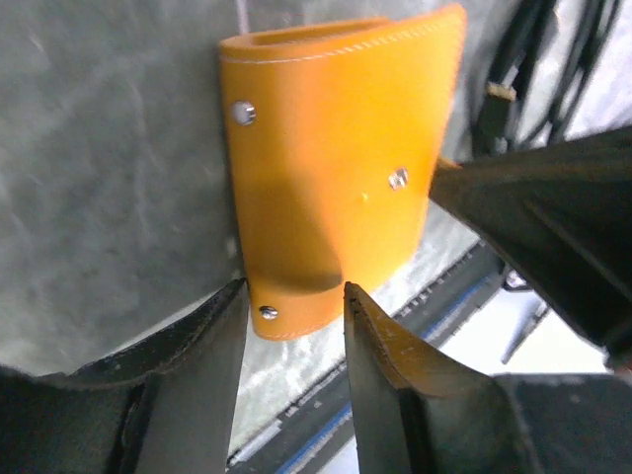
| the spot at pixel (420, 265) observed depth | 280 mm |
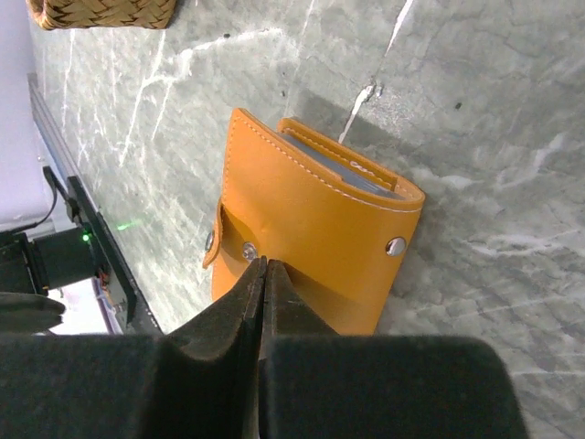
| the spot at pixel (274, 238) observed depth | 143 mm |
